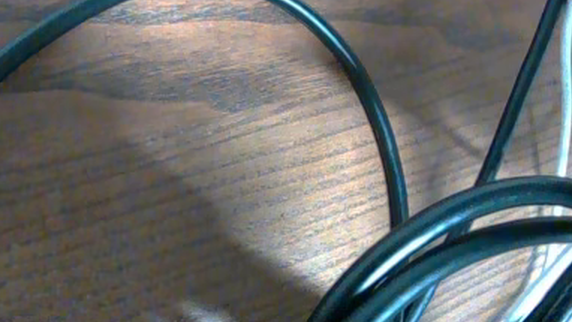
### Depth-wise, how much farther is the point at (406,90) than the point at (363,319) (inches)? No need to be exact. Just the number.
3

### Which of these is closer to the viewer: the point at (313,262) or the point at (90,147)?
point at (90,147)

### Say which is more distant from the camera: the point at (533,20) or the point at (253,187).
point at (533,20)

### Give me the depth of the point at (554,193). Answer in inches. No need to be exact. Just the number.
4

